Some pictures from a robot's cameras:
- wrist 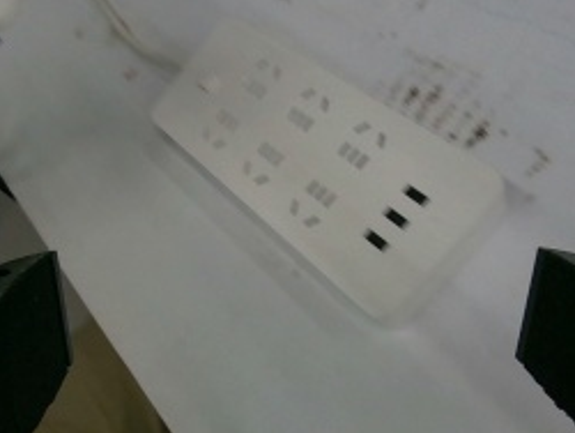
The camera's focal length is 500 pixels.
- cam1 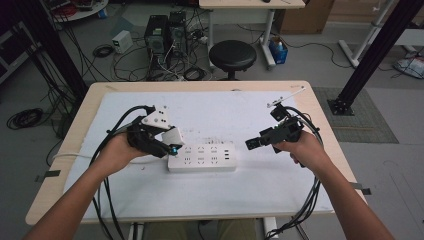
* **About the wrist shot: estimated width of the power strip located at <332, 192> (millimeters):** 86
